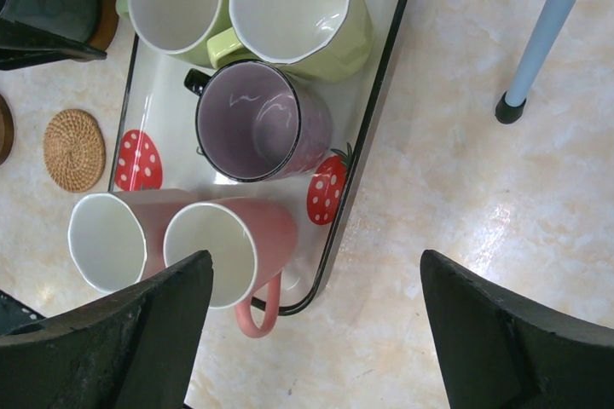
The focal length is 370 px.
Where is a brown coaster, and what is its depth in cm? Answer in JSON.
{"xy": [73, 148], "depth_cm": 43.9}
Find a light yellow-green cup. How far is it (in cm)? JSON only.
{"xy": [309, 36], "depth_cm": 32.5}
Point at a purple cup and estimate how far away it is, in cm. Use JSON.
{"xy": [263, 127], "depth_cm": 35.0}
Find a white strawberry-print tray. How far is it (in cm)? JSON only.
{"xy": [161, 162], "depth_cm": 40.3}
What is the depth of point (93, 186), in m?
0.441
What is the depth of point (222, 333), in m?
0.406
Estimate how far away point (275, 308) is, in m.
0.323
